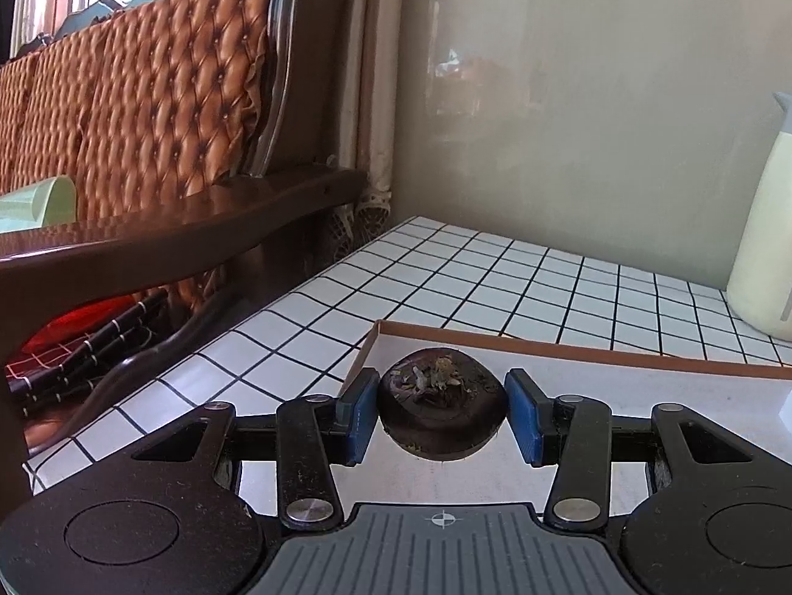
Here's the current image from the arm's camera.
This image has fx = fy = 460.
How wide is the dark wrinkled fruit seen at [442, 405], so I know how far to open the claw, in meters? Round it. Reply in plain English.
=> The physical width of the dark wrinkled fruit seen at [442, 405] comes out to 0.04 meters.
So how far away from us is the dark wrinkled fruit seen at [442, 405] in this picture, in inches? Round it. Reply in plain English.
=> Relative to the camera, the dark wrinkled fruit seen at [442, 405] sits at a depth of 5 inches.
